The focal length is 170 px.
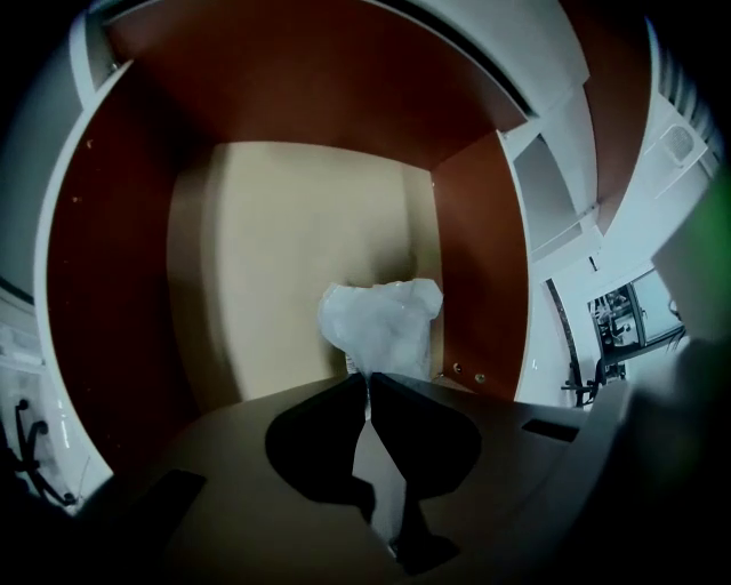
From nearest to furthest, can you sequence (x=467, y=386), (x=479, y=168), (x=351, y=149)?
(x=479, y=168)
(x=351, y=149)
(x=467, y=386)

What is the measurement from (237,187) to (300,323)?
15.1cm

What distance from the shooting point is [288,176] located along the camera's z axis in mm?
152

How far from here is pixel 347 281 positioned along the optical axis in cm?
18.1

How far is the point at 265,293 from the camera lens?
0.149 m

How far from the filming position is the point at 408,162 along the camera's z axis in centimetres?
19.2

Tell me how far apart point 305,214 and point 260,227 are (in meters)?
0.046

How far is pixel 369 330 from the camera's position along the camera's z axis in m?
0.121

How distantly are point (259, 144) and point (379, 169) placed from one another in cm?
13.9

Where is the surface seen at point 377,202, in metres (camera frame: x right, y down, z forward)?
(0.014, -0.103, 0.189)

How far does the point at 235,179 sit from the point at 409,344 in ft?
0.726

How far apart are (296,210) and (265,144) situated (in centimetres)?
8.5

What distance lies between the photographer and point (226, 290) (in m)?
0.133

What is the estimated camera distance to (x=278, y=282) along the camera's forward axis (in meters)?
0.154

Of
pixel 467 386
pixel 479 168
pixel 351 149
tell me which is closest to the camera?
pixel 479 168

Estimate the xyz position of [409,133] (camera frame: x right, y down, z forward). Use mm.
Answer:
(45, -162, 138)

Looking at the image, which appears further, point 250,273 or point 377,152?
point 377,152

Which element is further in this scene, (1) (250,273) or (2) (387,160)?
(2) (387,160)

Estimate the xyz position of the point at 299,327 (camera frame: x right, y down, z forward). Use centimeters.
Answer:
(-6.5, 3.6, 16.2)

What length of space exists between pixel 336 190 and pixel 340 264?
0.271ft

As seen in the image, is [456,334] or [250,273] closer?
[250,273]

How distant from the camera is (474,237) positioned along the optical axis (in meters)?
0.167

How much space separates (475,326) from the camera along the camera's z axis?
180 millimetres
